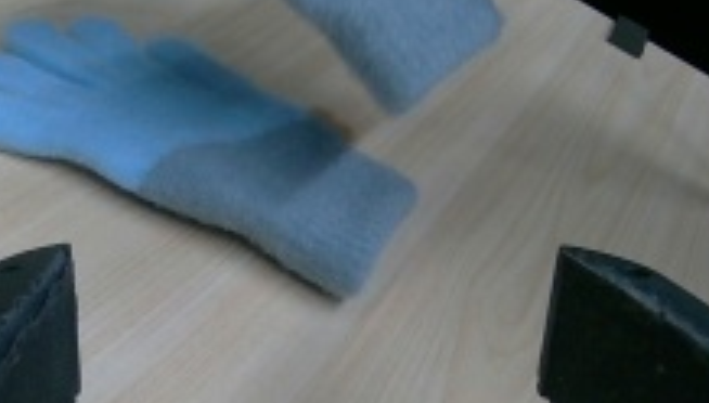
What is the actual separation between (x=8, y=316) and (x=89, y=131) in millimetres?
127

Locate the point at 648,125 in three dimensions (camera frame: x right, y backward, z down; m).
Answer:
(0.139, -0.366, -0.036)

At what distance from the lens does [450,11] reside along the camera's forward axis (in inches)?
7.35

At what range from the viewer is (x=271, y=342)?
0.176 m

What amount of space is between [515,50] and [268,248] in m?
0.227

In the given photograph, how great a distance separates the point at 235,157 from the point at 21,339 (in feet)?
0.430

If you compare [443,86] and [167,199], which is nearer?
[167,199]

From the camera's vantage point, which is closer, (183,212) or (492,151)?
(183,212)

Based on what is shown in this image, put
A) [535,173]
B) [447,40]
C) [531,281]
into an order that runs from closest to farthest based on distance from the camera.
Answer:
[447,40] → [531,281] → [535,173]

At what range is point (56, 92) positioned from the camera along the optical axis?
19.9cm

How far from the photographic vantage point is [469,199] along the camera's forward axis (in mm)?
259

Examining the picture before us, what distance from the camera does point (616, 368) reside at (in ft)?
0.289

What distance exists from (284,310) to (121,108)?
7.7 cm

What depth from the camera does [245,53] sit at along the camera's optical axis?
0.269 m

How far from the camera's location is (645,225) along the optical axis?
294mm

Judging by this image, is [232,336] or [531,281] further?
[531,281]

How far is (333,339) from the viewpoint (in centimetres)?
18.5

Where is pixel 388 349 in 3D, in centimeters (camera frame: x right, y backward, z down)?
(0.9, -19.1, 4.0)

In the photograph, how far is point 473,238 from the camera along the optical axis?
0.796 feet

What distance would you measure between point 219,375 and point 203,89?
101 millimetres

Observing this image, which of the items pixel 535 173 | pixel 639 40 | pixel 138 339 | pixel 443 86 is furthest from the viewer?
pixel 639 40

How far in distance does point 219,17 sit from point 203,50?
0.123 feet

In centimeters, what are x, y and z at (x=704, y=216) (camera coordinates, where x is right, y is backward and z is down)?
(14.5, -31.9, 0.7)
